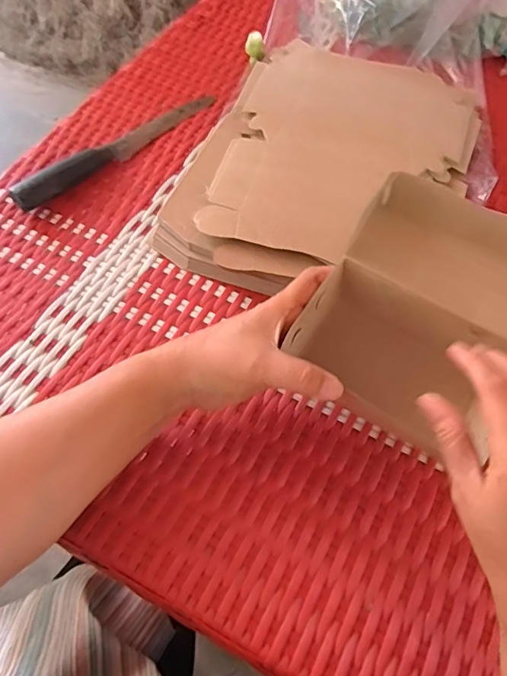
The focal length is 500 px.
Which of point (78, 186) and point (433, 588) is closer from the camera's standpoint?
point (433, 588)

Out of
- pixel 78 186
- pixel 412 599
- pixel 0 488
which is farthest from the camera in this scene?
pixel 78 186

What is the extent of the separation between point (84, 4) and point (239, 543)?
5.636 feet

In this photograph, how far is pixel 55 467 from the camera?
1.009 feet

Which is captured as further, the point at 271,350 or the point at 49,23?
the point at 49,23

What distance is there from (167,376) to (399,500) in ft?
0.61

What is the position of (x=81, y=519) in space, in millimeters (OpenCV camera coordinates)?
(-114, 121, 336)

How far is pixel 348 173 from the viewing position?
0.47 m

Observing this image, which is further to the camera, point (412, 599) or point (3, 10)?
point (3, 10)

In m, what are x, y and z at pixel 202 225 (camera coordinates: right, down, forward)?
(-0.044, -0.099, 0.443)

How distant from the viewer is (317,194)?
46.1 cm

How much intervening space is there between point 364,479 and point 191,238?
9.80 inches

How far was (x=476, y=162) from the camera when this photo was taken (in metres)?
0.51

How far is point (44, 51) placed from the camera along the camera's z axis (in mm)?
1728

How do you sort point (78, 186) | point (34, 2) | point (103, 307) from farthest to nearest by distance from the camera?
point (34, 2) > point (78, 186) > point (103, 307)

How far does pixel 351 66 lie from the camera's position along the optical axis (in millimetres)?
568

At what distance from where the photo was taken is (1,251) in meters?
0.45

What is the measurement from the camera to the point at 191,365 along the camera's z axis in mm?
323

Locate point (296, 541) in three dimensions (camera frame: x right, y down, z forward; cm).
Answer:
(2.9, 13.8, 34.3)

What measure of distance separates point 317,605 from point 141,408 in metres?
0.17

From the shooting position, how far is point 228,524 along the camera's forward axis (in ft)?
1.13

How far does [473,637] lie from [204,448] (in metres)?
0.21

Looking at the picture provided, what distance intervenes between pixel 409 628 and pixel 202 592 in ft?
0.43
